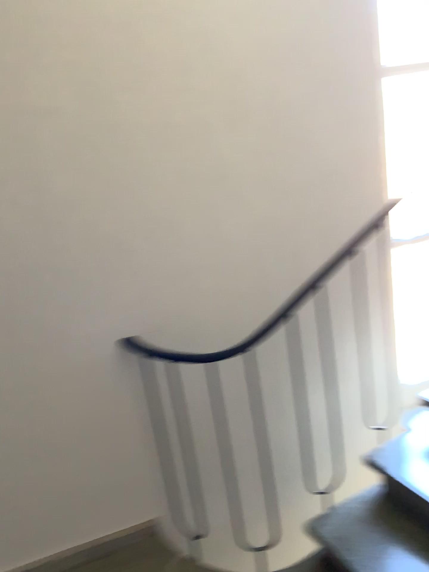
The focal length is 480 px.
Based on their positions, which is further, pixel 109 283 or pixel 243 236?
pixel 243 236

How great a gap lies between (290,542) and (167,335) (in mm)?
1334

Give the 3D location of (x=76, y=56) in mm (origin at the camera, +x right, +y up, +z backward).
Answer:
(-471, 768, -1636)

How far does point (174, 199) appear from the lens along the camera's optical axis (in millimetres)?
1852

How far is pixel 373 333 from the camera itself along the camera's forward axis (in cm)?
232

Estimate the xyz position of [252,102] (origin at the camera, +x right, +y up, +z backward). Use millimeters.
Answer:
(153, 694, -1872)

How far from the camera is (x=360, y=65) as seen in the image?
2.00 metres

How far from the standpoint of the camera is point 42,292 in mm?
1764

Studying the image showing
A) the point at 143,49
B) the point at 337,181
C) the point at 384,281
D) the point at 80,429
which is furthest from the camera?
the point at 384,281

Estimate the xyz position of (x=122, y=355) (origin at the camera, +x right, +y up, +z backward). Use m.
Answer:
(-0.36, -0.30, -1.91)

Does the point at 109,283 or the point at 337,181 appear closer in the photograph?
the point at 109,283

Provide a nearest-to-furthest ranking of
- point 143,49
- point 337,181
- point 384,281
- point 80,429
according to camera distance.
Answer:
1. point 143,49
2. point 80,429
3. point 337,181
4. point 384,281

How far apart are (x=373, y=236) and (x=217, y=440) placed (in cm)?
117

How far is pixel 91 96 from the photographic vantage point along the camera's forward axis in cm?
168

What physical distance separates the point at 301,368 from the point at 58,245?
3.99ft

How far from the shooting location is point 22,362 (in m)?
1.79

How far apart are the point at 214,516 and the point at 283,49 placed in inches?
81.0

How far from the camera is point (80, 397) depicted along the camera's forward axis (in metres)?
1.89

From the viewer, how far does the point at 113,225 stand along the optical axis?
1.80 meters

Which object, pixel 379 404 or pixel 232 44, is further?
pixel 379 404

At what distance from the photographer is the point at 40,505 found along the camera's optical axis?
1.93 metres

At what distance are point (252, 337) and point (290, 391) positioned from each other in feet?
1.22

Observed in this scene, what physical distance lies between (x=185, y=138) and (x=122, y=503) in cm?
154
